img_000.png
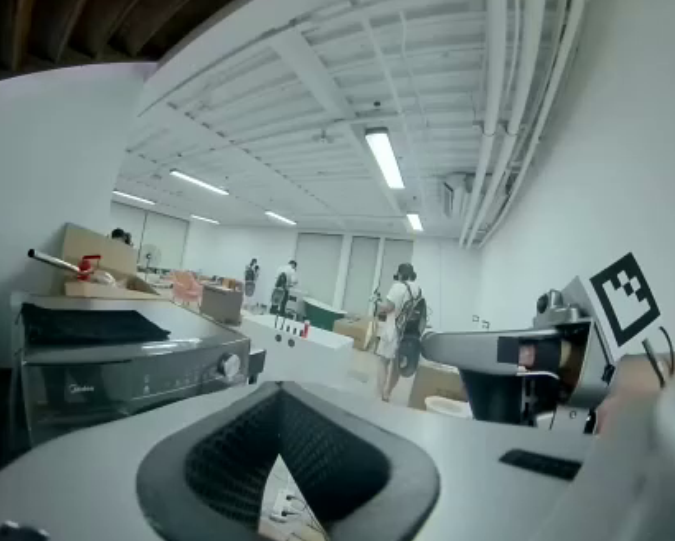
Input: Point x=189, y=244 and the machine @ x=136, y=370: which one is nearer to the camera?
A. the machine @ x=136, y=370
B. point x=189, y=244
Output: A
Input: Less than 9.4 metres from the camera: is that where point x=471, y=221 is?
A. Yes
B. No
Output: A
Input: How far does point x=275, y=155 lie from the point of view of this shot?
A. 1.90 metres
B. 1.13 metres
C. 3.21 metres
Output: C
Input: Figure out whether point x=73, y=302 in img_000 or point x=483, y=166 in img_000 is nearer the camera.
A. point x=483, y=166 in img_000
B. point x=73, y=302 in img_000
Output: B
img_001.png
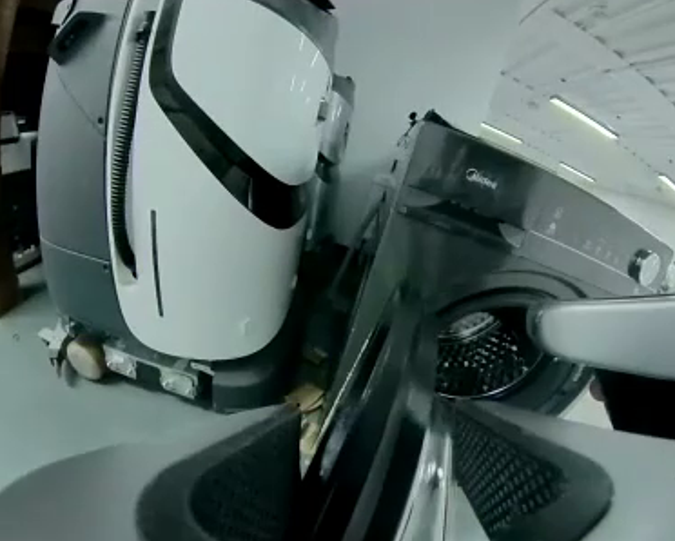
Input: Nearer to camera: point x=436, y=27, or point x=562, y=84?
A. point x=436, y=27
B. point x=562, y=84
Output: A
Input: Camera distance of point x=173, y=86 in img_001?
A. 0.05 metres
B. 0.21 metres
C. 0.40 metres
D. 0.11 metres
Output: C
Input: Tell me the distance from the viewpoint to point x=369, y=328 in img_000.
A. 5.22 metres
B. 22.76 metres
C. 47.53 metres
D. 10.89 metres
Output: A
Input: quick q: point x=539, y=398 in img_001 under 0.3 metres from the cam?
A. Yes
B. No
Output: B
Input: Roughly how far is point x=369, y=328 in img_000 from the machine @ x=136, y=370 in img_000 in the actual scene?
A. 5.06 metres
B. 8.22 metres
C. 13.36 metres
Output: A
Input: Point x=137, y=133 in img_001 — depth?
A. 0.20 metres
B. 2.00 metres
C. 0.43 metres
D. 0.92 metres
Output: C
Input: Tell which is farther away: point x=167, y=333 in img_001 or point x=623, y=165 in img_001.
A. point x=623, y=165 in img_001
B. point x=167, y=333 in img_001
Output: A
